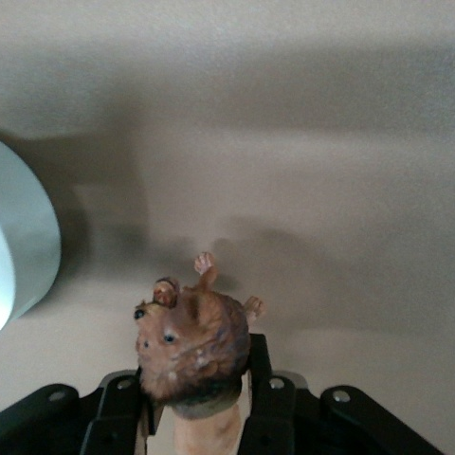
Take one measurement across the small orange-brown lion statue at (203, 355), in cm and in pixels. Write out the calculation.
True span ≈ 3.5 cm
Endpoints: (135, 344), (245, 362)
Apparent span = √((245 − 135)² + (362 − 344)²) = 111 px
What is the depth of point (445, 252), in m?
0.169
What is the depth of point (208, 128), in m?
0.166
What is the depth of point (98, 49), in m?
0.161
